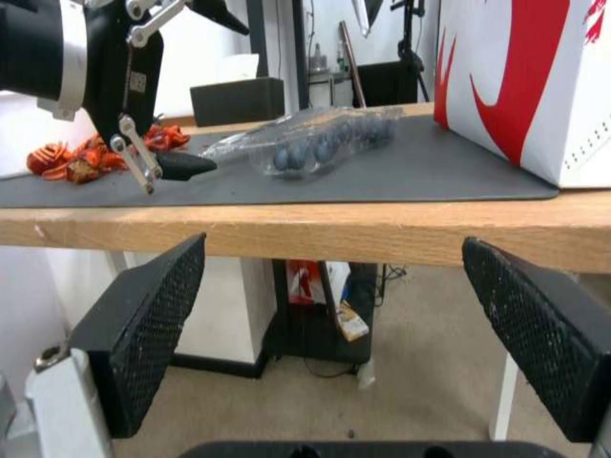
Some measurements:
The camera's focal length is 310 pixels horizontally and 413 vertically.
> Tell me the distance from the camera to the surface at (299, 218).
approx. 20.6 cm
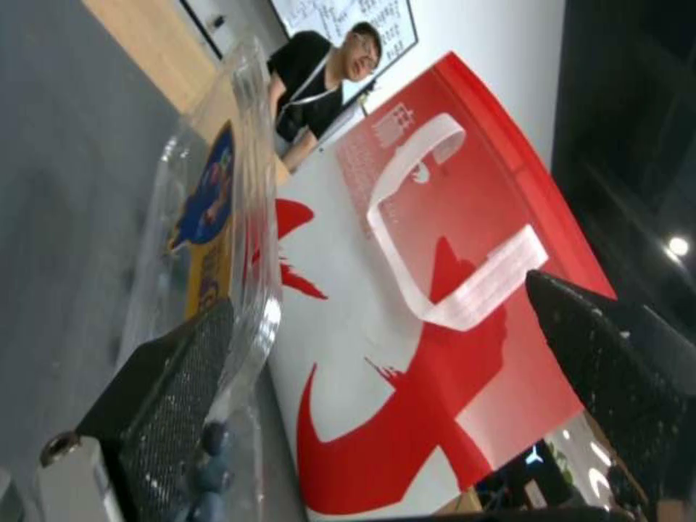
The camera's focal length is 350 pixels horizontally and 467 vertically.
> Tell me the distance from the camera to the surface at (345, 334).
approx. 31.9 cm
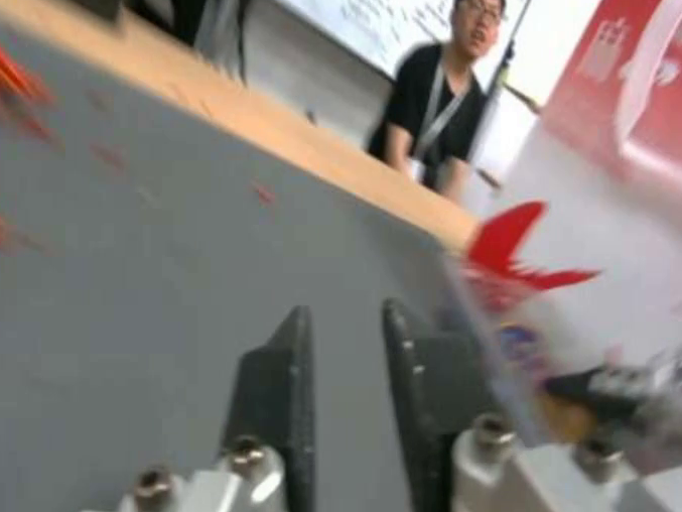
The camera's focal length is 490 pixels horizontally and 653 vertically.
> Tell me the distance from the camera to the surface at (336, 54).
approx. 286.4 cm
